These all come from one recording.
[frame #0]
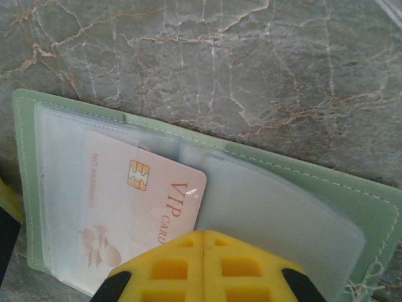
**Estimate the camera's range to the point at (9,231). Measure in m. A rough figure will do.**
Approx. 0.13 metres

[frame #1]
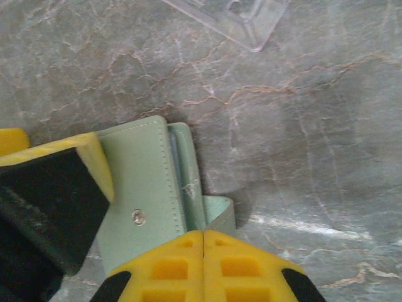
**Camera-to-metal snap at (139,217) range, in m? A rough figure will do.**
Approx. 0.14 metres

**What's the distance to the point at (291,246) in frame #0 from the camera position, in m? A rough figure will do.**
Approx. 0.09 metres

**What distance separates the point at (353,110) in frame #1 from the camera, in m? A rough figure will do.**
Approx. 0.10 metres

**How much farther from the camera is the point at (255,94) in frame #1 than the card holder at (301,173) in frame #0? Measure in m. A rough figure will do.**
0.03 metres

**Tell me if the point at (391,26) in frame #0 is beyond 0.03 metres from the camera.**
Yes

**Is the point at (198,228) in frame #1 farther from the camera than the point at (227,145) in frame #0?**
Yes

